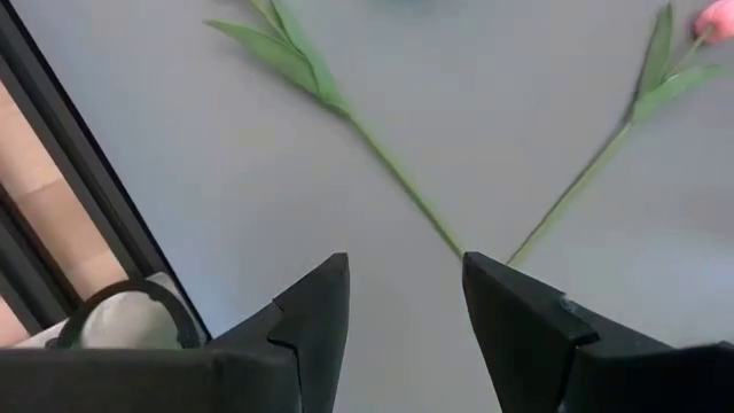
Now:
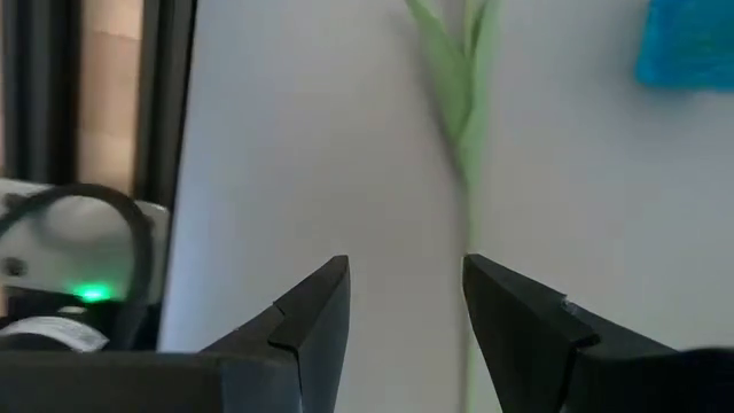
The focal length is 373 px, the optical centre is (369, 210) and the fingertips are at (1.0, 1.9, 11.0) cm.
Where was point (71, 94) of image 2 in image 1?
[38, 250]
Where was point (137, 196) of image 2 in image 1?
[138, 278]
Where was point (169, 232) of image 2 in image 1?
[178, 285]
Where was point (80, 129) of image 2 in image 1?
[63, 270]
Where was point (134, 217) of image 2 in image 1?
[150, 287]
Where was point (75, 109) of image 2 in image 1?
[48, 259]
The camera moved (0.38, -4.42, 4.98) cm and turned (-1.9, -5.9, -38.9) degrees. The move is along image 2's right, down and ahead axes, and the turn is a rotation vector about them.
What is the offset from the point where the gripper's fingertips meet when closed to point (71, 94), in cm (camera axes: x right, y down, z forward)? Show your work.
Same point in image 1: (38, 250)
Lens distortion: small
With the camera's turn undone = (38, 250) rotated by (1.9, 5.9, 38.9) degrees = (145, 47)
Shift in x = 145 − 71 = 74 px
Pixels from centre = 145 − 369 = -224 px
Depth = (focal length × move right − pixels from centre × move ahead) ÷ shift = (373 × 0.38 − (-224) × 4.98) ÷ 74 = (141.74 − (-1115.52)) ÷ 74 = 1257.26 ÷ 74 = 17.0 cm
Right of the camera ≈ -13.8 cm
Down from the camera ≈ -5.3 cm
From the fingertips = (right, down, depth) − fingertips = (-13.8, -5.3, 17.0) − (1.0, 1.9, 11.0) = (-14.8, -7.2, 6.0) cm
Between the fingers? no
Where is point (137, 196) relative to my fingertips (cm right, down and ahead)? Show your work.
Same point in image 1: (138, 278)
Lens distortion: small
With the camera's turn undone = (138, 278) rotated by (1.9, 5.9, 38.9) degrees = (197, 124)
Shift in y = 124 − 196 = -72 px
Pixels from centre = 124 − 210 = -86 px
Depth = (focal length × move down − pixels from centre × move ahead) ÷ shift = (373 × (-4.42) − (-86) × 4.98) ÷ (-72) = (-1648.66 − (-428.28)) ÷ (-72) = -1220.38 ÷ (-72) = 16.9 cm
Right of the camera ≈ -10.7 cm
Down from the camera ≈ -0.6 cm
From the fingertips = (right, down, depth) − fingertips = (-10.7, -0.6, 16.9) − (1.0, 1.9, 11.0) = (-11.7, -2.5, 5.9) cm
Between the fingers? no
